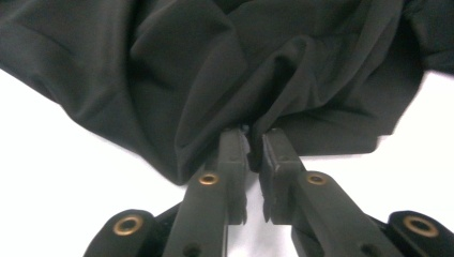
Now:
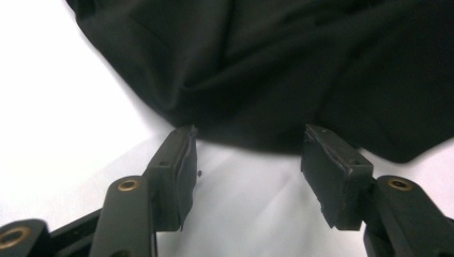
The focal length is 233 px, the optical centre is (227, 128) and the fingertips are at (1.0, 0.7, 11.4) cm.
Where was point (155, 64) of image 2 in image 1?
[57, 74]
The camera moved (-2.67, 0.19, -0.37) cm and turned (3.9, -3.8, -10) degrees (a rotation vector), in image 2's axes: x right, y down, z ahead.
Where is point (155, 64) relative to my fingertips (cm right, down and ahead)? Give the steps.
Same point in image 1: (57, 74)
Lens distortion: small
Without the rotation = (57, 74) rotated by (-3.9, 3.8, 10) degrees = (92, 67)
Disparity in x = 92 − 155 = -63 px
Pixels from centre = 92 − 227 = -135 px
Depth = (focal length × move right − pixels from centre × move ahead) ÷ disparity = (233 × (-2.67) − (-135) × (-0.37)) ÷ (-63) = (-622.11 − 49.95) ÷ (-63) = -672.06 ÷ (-63) = 10.7 cm
Right of the camera = (x − centre x) × depth ÷ focal length = (155 − 227) × 10.7 ÷ 233 = -3.3 cm
Down from the camera = (y − centre y) × depth ÷ focal length = (64 − 128) × 10.7 ÷ 233 = -2.9 cm
Offset = (right, down, depth) − fingertips = (-3.3, -2.9, 10.7) − (1.0, 0.7, 11.4) = (-4.3, -3.6, -0.7) cm
Between the fingers? no
